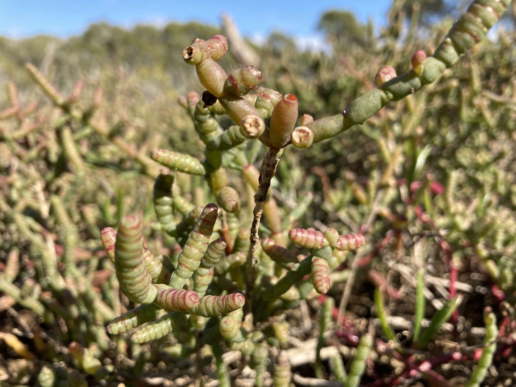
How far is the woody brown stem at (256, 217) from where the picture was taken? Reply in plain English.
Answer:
The depth of the woody brown stem at (256, 217) is 12.8 centimeters.
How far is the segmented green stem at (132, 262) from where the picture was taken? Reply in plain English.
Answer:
The depth of the segmented green stem at (132, 262) is 10.2 centimeters.
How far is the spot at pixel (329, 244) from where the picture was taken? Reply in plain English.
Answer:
The depth of the spot at pixel (329, 244) is 13.5 centimeters.
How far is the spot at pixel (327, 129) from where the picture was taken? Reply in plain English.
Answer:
The depth of the spot at pixel (327, 129) is 11.0 centimeters.
